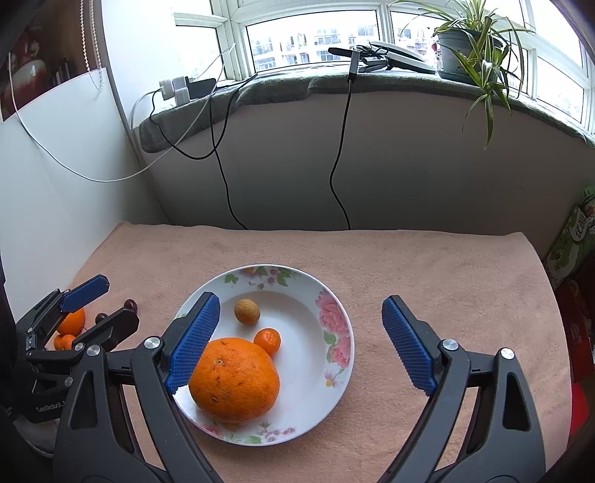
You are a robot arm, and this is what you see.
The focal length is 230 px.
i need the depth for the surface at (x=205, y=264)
11.8 inches.
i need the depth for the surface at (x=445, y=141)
12.1 inches.
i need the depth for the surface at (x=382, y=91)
11.3 inches.
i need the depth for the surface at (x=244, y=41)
31.6 inches.
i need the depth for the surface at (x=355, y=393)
6.2 inches.
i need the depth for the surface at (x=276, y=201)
18.0 inches.
